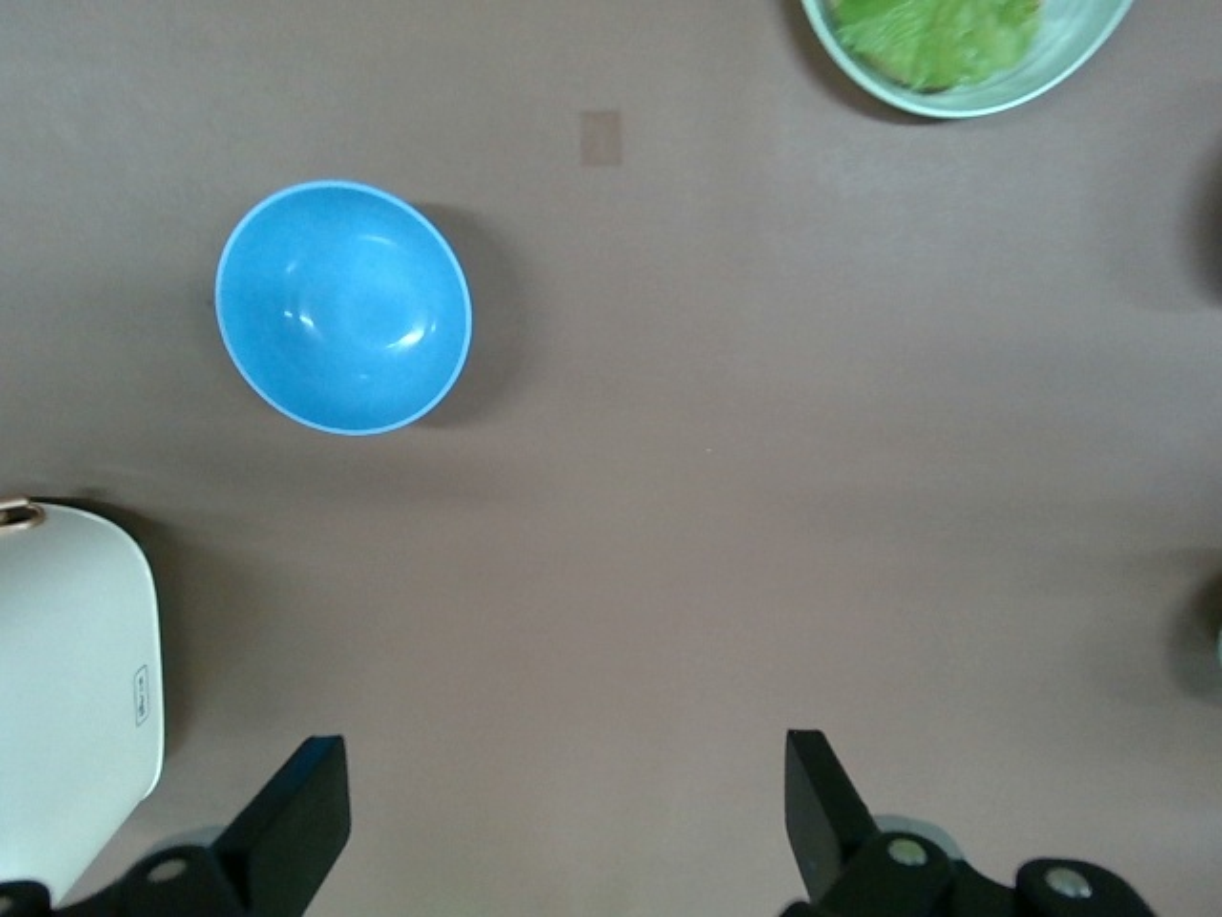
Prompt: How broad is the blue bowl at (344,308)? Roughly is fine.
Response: 133 millimeters

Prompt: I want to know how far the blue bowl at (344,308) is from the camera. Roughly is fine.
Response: 436 millimeters

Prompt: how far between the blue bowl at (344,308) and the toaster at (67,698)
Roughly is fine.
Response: 263 millimeters

